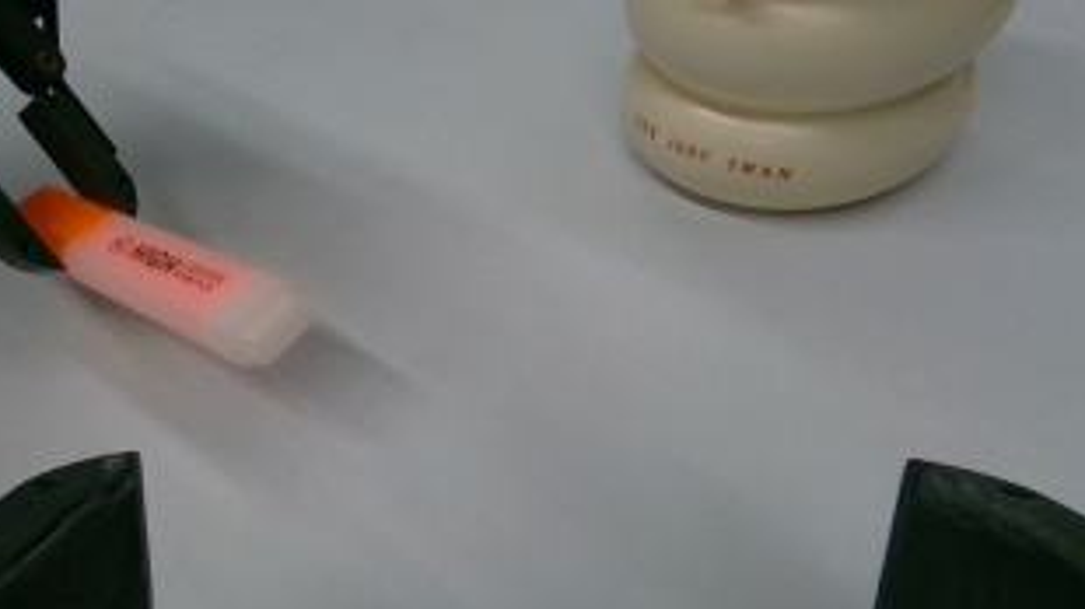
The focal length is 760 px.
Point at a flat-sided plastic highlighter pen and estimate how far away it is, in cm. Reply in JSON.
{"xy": [218, 302], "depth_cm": 18.8}
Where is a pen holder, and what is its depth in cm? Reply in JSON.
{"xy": [796, 96], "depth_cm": 19.7}
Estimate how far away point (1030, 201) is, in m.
0.216
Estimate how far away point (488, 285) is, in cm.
23.3
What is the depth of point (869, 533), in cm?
16.4
